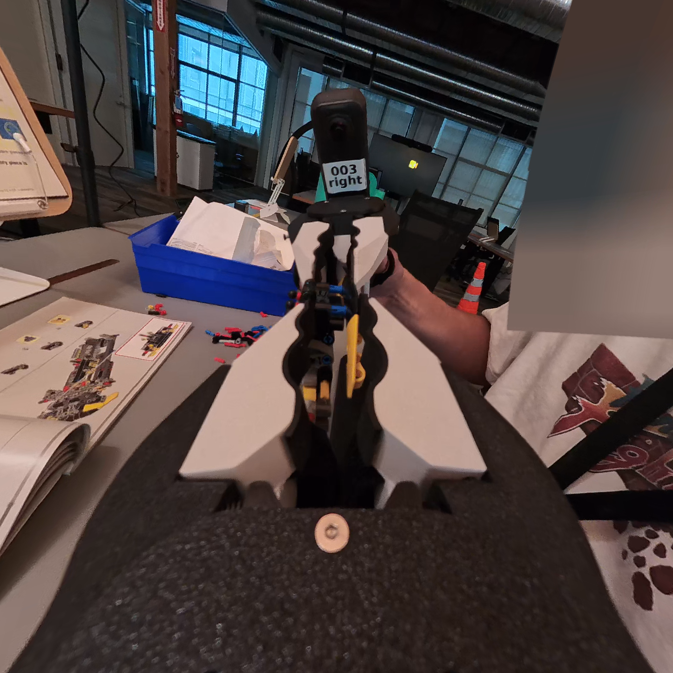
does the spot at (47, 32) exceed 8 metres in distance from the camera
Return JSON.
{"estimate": false}
